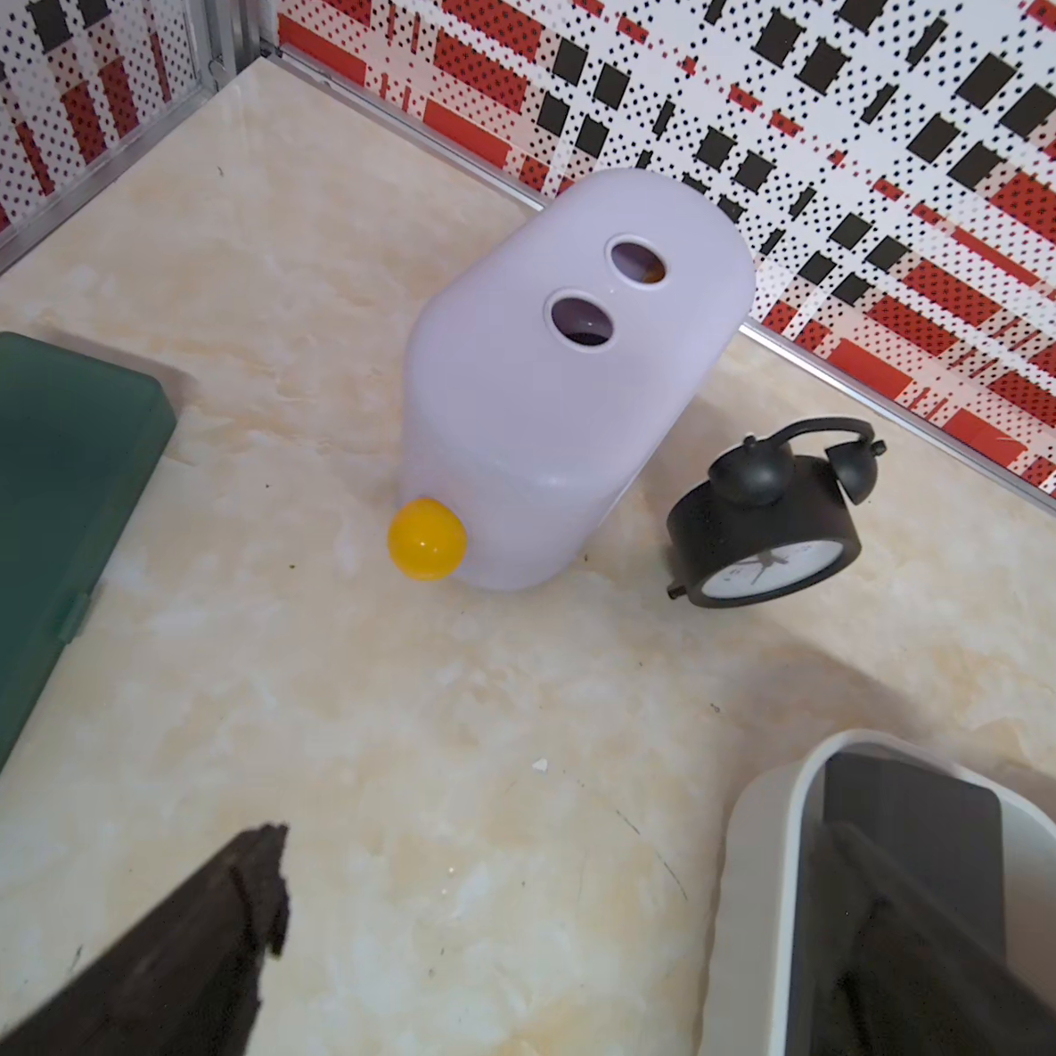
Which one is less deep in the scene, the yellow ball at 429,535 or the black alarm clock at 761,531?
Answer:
the yellow ball
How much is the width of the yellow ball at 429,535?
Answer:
0.030 meters
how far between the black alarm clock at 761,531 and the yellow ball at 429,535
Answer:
0.147 meters
